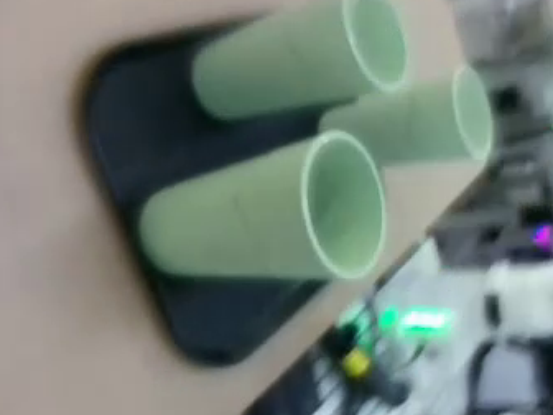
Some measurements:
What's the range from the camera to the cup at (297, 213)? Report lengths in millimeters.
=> 322 mm
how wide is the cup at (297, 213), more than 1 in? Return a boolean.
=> true
